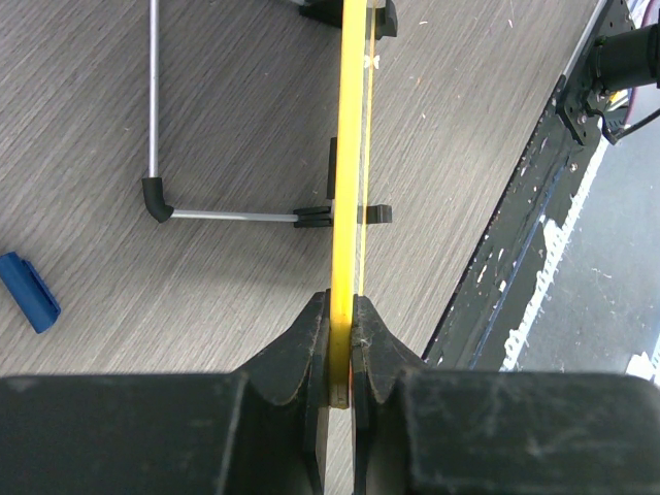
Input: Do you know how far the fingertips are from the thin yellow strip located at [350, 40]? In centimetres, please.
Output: 8.0
